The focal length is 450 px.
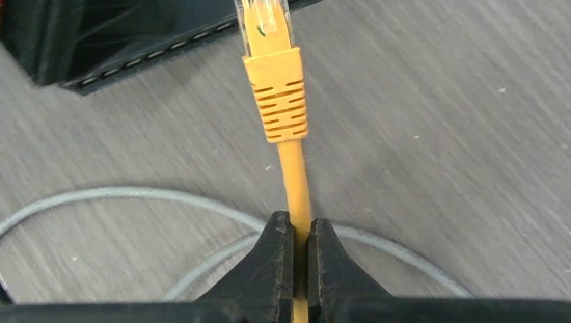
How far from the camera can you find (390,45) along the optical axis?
0.834ft

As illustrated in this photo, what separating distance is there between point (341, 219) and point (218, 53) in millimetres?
122

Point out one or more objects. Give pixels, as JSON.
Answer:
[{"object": "yellow cable", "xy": [296, 173]}]

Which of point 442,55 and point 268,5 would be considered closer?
point 268,5

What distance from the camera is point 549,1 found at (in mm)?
241

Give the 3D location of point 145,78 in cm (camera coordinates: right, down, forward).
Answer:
(-8.4, -5.0, 27.8)

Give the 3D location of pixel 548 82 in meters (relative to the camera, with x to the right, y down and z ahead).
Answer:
(0.144, -0.043, 0.237)

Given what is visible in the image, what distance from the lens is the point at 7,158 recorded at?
0.289 meters

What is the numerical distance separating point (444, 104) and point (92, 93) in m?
0.210

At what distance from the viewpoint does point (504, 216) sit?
0.768ft

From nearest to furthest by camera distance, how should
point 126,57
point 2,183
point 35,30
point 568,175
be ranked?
point 35,30
point 568,175
point 126,57
point 2,183

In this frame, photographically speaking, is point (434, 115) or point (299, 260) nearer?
point (299, 260)

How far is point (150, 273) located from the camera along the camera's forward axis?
0.872 feet

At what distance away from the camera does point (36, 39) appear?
0.576ft

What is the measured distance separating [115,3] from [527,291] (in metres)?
0.246

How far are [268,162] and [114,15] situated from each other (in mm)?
108

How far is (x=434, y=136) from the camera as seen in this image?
245mm

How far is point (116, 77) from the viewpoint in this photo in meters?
0.275
